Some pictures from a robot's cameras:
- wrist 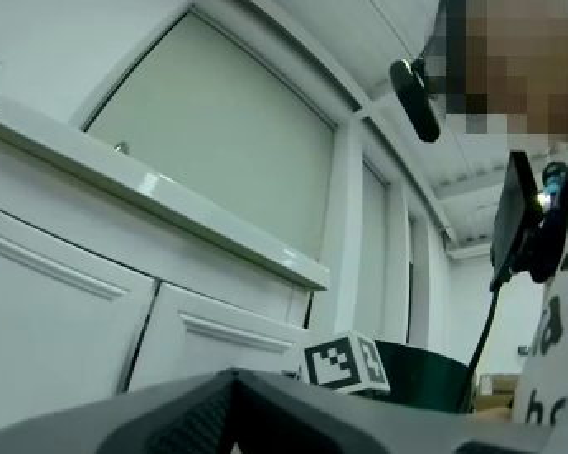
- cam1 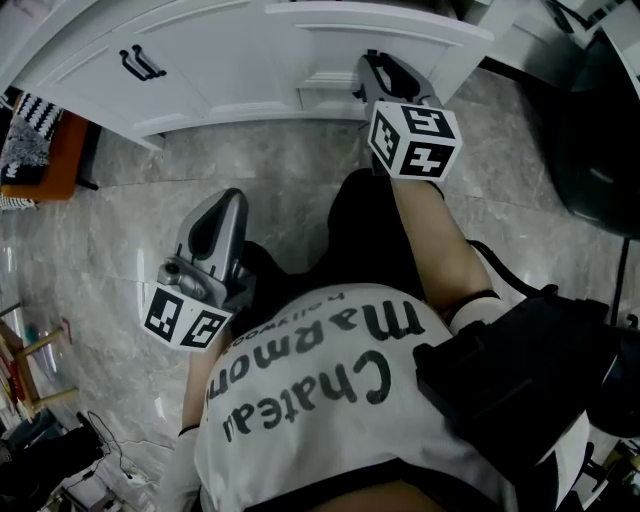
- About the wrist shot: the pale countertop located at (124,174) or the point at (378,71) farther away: point at (378,71)
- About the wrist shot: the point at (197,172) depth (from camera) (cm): 119.1
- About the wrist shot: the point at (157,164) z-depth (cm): 104.8
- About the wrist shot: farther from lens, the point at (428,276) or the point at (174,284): point at (428,276)
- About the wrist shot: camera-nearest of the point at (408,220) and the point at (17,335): point at (17,335)
